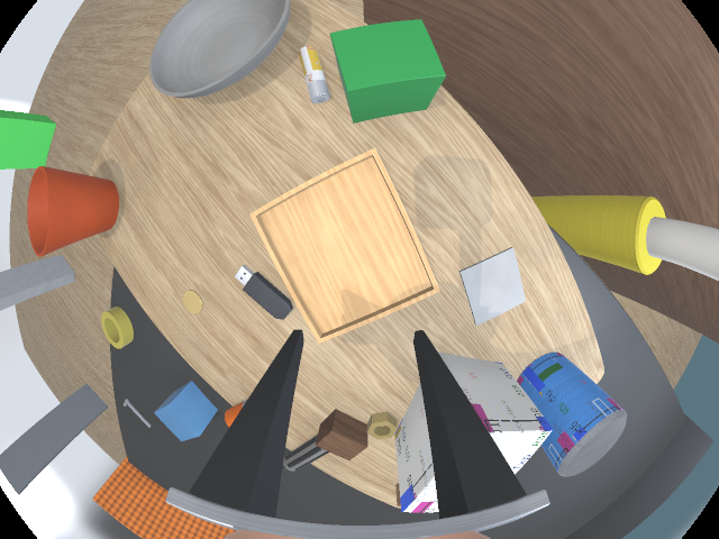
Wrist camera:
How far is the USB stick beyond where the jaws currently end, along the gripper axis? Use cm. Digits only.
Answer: 6.3
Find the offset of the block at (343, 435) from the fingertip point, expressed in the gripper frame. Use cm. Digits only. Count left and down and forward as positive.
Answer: [+1.4, +13.3, +1.0]
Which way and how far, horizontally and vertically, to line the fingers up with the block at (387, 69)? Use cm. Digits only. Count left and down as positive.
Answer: [-1.5, -13.5]
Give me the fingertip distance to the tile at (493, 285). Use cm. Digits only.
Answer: 12.7
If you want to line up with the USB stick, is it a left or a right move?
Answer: left
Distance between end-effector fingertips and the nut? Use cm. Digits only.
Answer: 16.0
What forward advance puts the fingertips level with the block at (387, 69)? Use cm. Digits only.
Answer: 5.1
